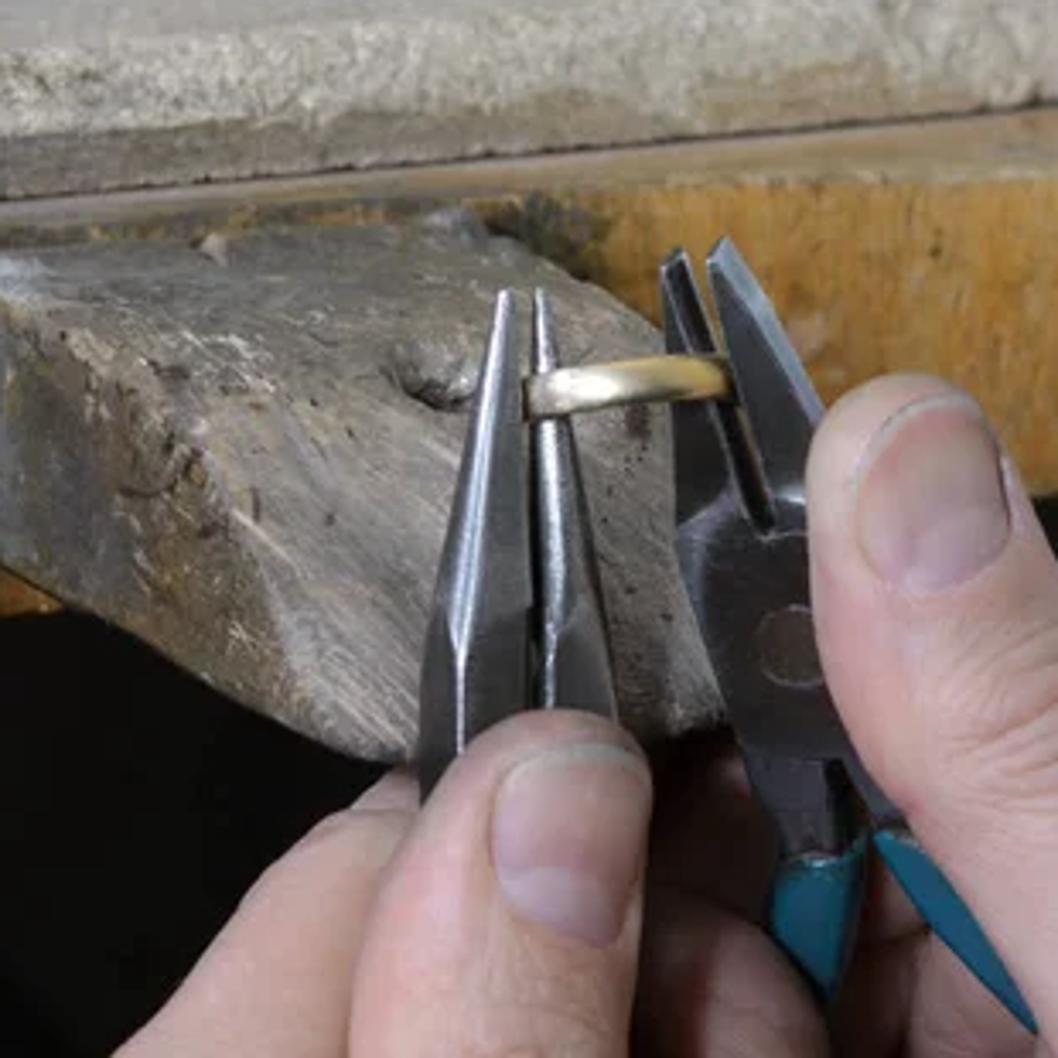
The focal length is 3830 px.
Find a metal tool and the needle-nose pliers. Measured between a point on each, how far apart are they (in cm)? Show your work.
Metal tool: at (776, 636), depth: about 39.3 cm
Needle-nose pliers: at (513, 568), depth: about 36.9 cm
Offset in the image plane: about 2.7 cm
Depth offset = 39.3 - 36.9 = 2.4 cm
Total distance = sqrt(offset in the image plane^2 + depth offset^2) = sqrt(2.7^2 + 2.4^2) = 3.6 cm
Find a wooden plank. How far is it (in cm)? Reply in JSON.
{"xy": [281, 455], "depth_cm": 39.9}
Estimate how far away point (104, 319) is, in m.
0.42
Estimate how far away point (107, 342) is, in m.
0.41
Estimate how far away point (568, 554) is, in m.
0.38
